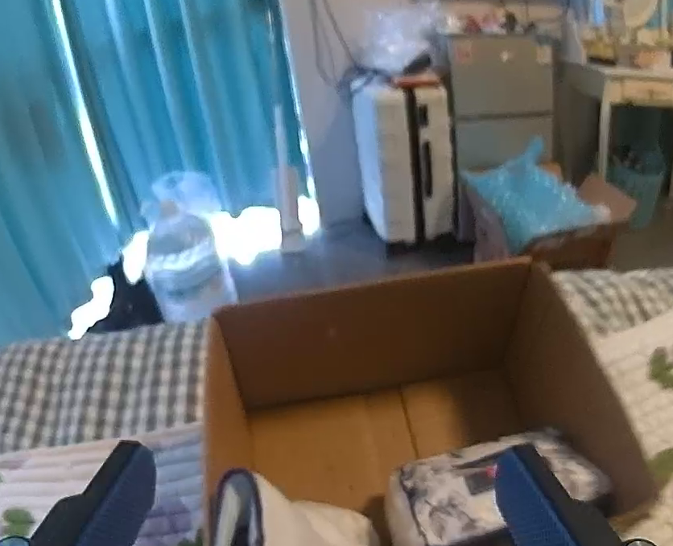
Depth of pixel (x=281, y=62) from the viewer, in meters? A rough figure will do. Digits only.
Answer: 1.9
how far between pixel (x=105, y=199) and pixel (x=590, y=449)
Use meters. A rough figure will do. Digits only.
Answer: 2.2
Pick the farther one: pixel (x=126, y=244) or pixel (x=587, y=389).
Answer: pixel (x=126, y=244)
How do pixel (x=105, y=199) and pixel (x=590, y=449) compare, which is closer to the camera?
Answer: pixel (x=590, y=449)
